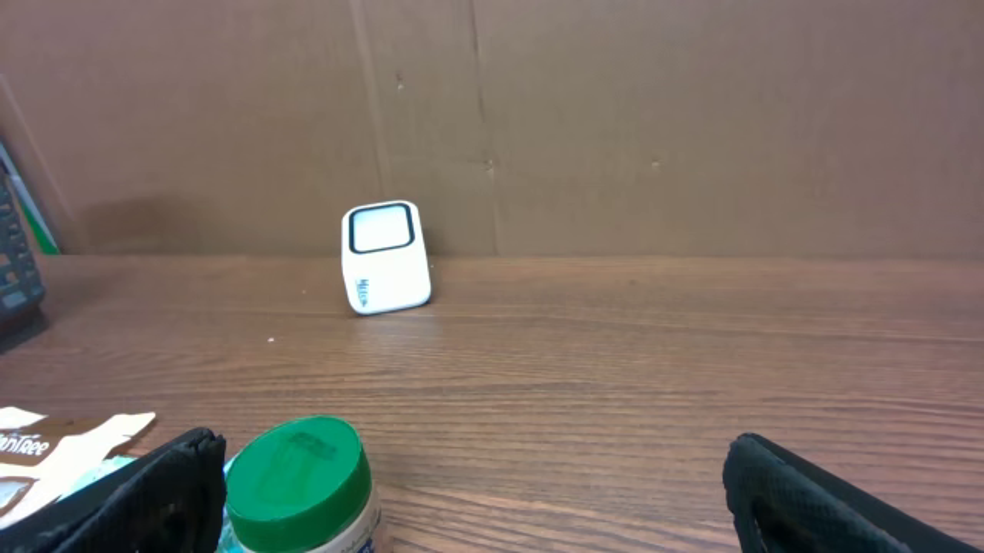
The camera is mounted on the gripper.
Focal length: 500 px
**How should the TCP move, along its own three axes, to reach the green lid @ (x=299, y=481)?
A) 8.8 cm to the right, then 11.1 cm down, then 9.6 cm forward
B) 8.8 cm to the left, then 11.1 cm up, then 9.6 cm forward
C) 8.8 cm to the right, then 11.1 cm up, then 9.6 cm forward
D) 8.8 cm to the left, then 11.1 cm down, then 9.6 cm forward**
D

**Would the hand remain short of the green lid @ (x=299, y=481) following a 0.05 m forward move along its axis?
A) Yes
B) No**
A

